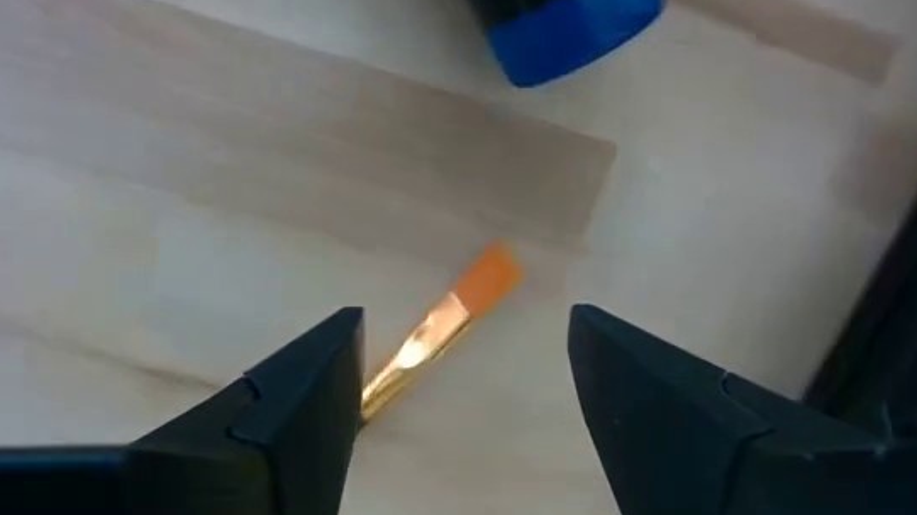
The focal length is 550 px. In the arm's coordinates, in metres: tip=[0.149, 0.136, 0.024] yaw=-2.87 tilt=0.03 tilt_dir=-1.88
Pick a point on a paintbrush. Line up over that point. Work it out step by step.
Paintbrush: at (434, 332)
Going straight down, the gripper lands at: (465, 263)
Error right in the picture ≈ -0.008 m
Error up in the picture ≈ -0.020 m
Picture right, in the arm's axes = (cos(yaw), sin(yaw)) = (cos(-2.87), sin(-2.87)) = (-0.963, -0.268)
Picture up, in the arm's axes = (-sin(yaw), cos(yaw)) = (0.268, -0.963)
Move = error right × picture right + error up × picture up = -0.008 × (-0.963, -0.268) + (-0.020) × (0.268, -0.963) = (0.002, 0.021) m
Goal = tip + move = (0.149, 0.136) + (0.002, 0.021) = (0.151, 0.157) m
Distance to move = √(0.002² + 0.021²) = 0.021 m
Lined up before moving (within 0.02 m)? 0.021 ≥ 0.02, so no
